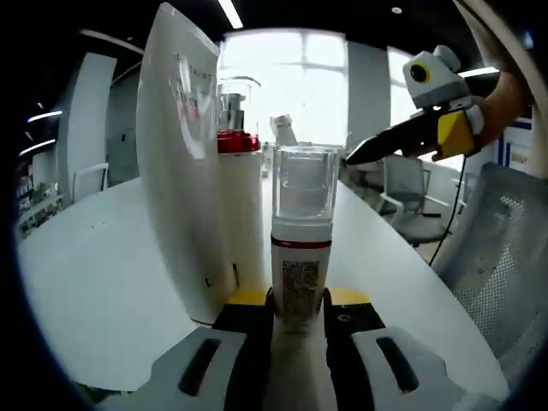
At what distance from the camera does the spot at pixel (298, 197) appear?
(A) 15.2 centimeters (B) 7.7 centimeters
(B)

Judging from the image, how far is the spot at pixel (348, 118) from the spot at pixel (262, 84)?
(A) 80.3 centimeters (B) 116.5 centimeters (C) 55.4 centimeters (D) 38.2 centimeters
(B)

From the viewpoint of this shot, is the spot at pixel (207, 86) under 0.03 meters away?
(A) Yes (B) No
(B)

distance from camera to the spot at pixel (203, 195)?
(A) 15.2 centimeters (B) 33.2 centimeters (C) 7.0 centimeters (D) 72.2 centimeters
(C)

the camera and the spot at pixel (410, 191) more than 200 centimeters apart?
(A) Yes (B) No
(B)

